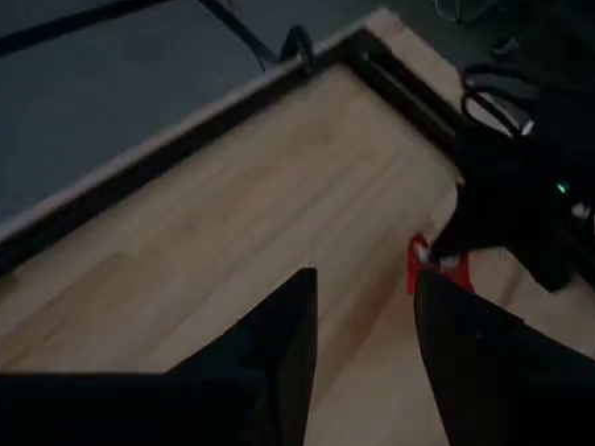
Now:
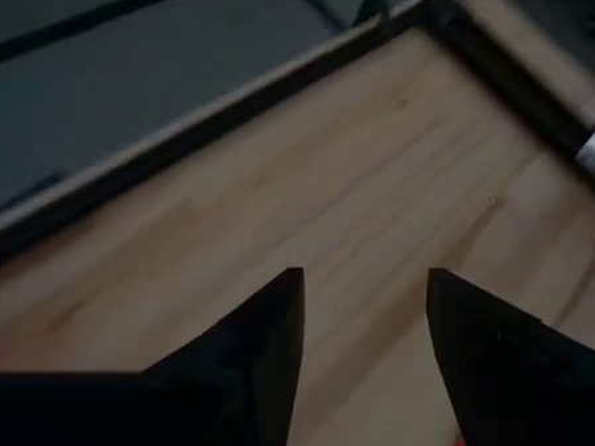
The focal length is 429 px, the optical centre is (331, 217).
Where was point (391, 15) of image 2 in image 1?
[314, 54]
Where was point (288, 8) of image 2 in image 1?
[213, 36]
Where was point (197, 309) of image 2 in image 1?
[134, 361]
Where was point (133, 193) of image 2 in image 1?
[59, 245]
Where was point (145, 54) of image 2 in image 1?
[62, 85]
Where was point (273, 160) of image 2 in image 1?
[206, 201]
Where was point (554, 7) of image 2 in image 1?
[465, 34]
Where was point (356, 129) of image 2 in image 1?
[287, 166]
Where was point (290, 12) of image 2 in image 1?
[216, 40]
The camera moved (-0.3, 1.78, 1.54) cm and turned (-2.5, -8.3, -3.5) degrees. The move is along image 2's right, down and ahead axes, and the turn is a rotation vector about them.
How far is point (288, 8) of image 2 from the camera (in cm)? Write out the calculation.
Same point in image 1: (213, 36)
Lens distortion: small
Without the rotation = (213, 36) rotated by (2.5, 8.3, 3.5) degrees = (288, 14)
Parallax in y = 14 - 8 = 6 px, too small to triangulate
Depth by eye ≈ 175.1 cm
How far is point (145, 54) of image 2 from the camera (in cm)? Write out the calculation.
Same point in image 1: (62, 85)
Lens distortion: small
Without the rotation = (62, 85) rotated by (2.5, 8.3, 3.5) degrees = (147, 61)
Parallax in y = 61 - 54 = 7 px, too small to triangulate
Depth by eye ≈ 147.4 cm
